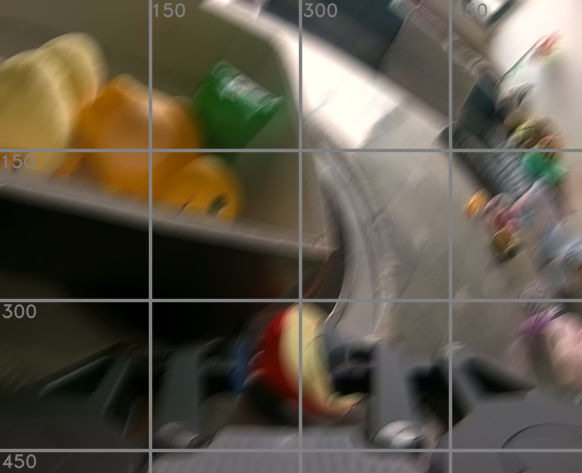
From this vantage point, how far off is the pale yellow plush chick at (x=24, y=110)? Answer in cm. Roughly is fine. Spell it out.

Eleven centimetres.

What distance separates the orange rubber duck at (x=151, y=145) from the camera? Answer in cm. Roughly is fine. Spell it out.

Sixteen centimetres.

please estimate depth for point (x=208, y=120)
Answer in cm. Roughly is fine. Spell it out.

Nineteen centimetres.

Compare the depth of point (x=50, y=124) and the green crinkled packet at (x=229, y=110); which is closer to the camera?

Point (x=50, y=124).

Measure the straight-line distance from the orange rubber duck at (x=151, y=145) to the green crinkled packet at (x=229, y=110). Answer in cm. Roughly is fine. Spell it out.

Four centimetres.

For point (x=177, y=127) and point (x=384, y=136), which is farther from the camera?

Point (x=384, y=136).

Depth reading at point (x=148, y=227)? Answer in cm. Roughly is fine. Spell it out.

Eleven centimetres.

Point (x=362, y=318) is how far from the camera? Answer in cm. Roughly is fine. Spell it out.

Twenty-five centimetres.

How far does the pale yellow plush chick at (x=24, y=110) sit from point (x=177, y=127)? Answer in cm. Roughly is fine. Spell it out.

Eight centimetres.

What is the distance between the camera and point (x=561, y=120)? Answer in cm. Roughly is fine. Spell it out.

One hundred eighty-six centimetres.

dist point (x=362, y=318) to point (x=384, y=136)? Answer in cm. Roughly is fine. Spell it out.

Twenty-seven centimetres.

